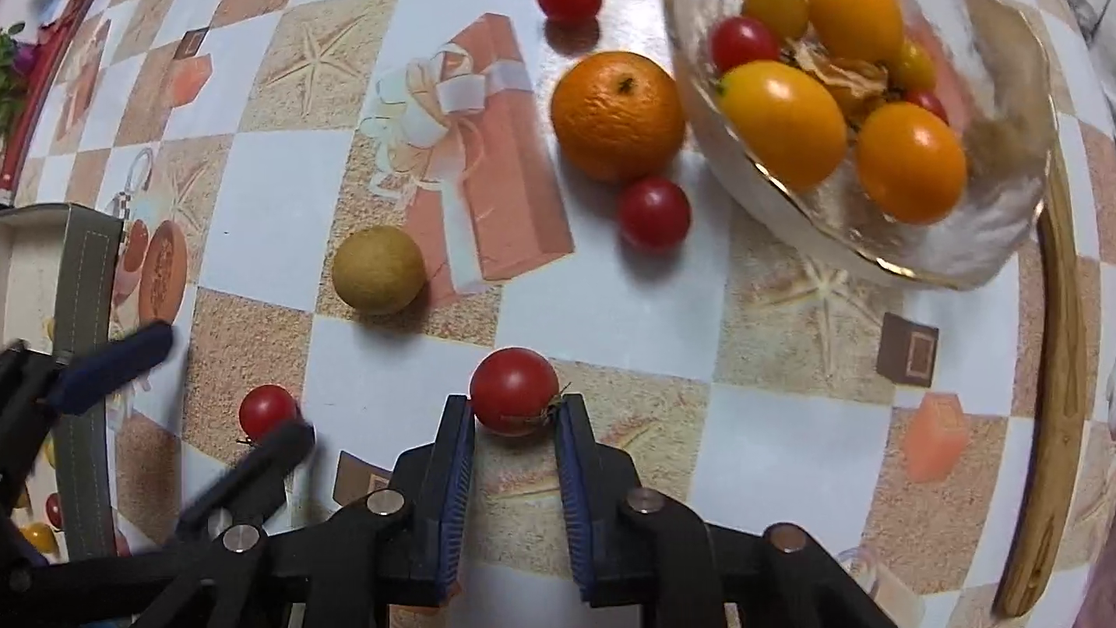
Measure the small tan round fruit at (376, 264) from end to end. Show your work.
Real size ≈ 2.4 cm
Endpoints: (367, 228), (388, 313)
Size in the image = √((388 - 367)² + (313 - 228)²) = 88 px
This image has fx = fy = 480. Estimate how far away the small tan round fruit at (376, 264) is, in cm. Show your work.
Distance from the camera = focal length · real size / size in the image = 480 · 2.4 / 88 = 13.1 cm
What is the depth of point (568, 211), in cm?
13.8
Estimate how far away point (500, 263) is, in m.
0.140
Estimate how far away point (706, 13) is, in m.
0.115
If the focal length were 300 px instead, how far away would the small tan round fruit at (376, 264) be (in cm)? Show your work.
Distance from the camera = focal length · real size / size in the image = 300 · 2.4 / 88 = 8.2 cm
